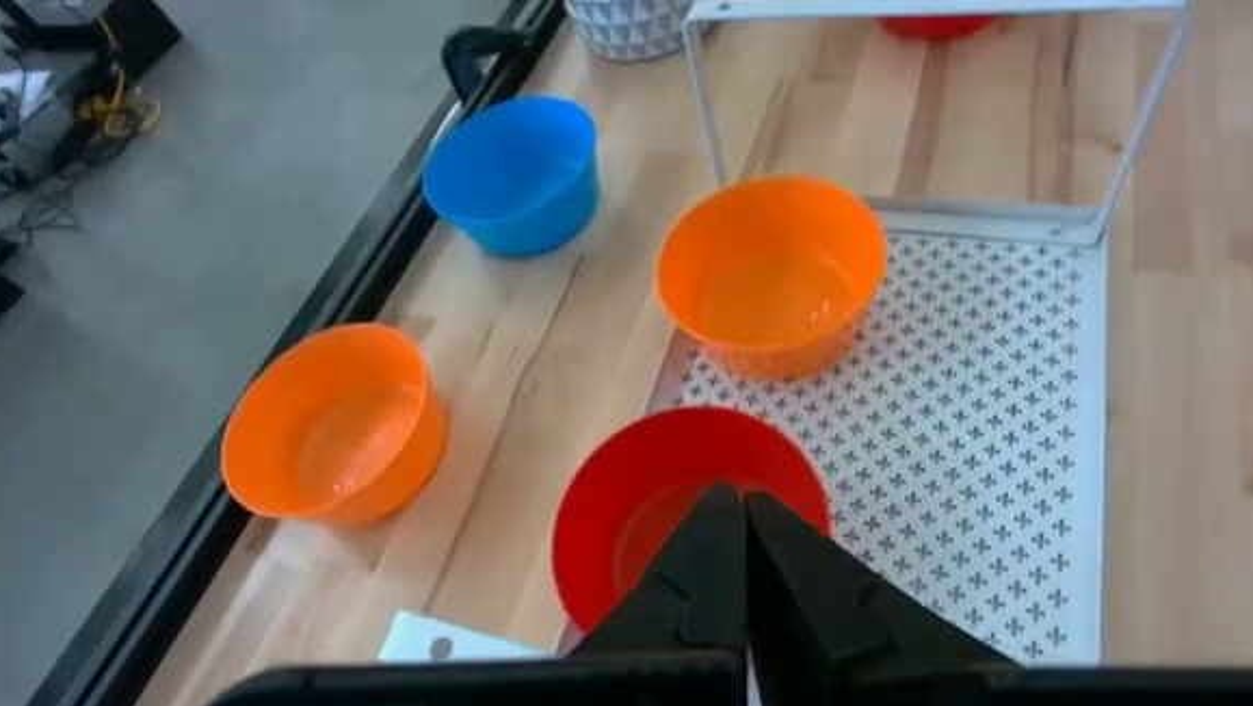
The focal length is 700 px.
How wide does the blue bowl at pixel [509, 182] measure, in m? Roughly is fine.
About 0.12 m
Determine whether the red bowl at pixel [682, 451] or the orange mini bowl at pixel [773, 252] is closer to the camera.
The red bowl
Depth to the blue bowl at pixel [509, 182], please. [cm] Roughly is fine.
About 50 cm
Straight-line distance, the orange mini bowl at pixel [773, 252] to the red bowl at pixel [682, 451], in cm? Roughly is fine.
About 14 cm
